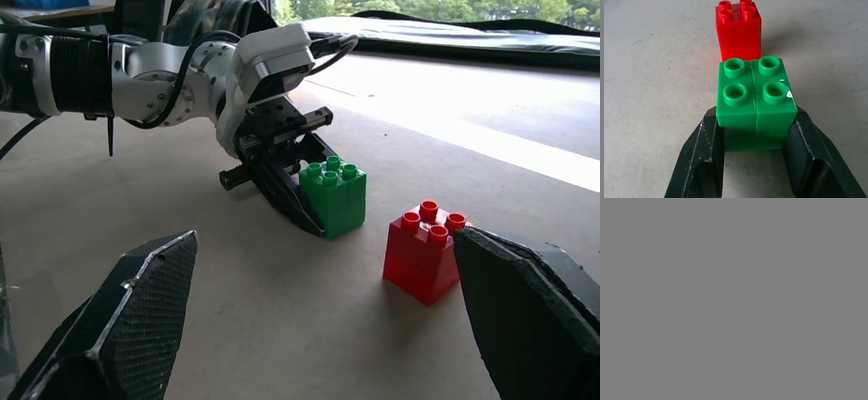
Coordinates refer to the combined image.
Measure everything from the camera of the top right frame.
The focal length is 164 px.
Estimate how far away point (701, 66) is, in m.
0.14
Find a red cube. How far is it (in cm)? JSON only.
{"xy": [739, 28], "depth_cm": 11.3}
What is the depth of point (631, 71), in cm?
14.7
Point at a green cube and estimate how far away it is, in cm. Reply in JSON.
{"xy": [754, 96], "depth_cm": 7.2}
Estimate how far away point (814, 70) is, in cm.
12.7
